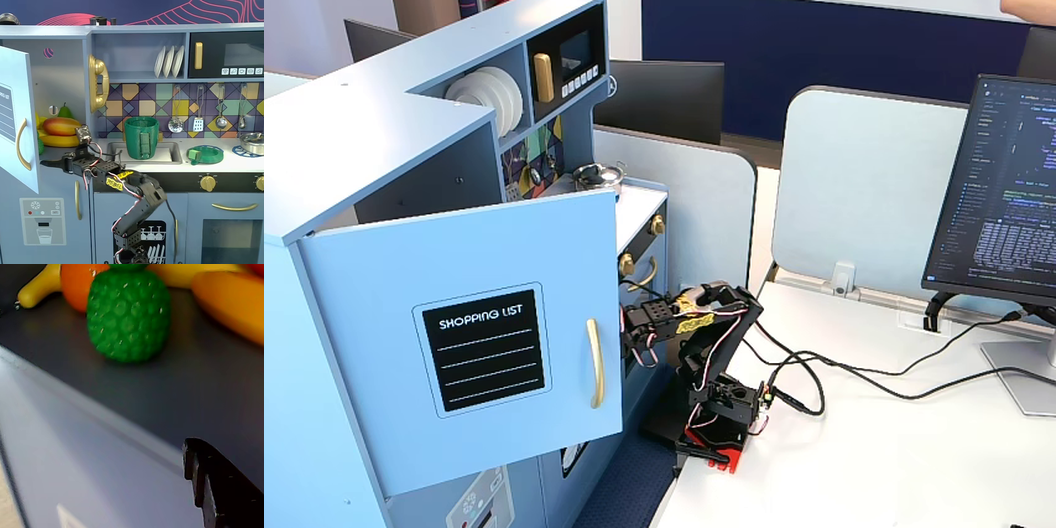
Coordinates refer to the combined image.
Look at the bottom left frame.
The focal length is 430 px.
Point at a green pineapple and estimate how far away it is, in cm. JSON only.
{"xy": [127, 312], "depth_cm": 18.5}
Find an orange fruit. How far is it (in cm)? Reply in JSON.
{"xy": [78, 271], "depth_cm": 24.0}
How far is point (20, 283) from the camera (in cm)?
28.4
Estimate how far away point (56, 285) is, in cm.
27.9
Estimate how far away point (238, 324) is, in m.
0.203
